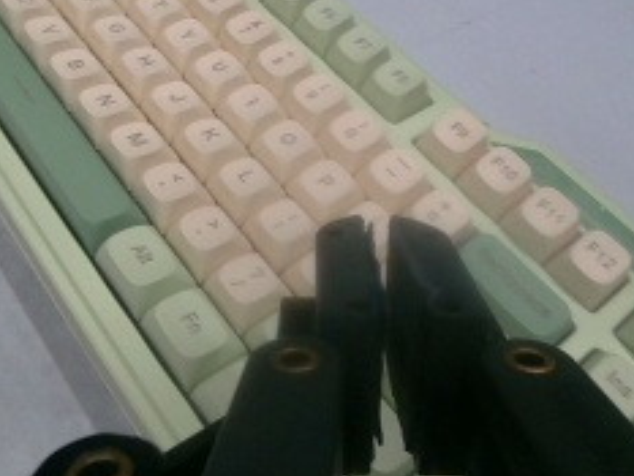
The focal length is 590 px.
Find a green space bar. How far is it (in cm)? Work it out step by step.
Position in the image: (91, 199)
Edge pixels: (5, 129), (55, 95)
Apparent size = sqrt((55 - 5)^2 + (129 - 95)^2) = 60 px
True size ≈ 1.7 cm
Depth = focal length * true size / apparent size = 590 * 1.7 / 60 = 16.7 cm
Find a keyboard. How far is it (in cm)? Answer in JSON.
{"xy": [186, 112], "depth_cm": 18.2}
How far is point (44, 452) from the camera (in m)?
0.148
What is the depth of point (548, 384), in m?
0.066
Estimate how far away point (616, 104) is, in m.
0.275
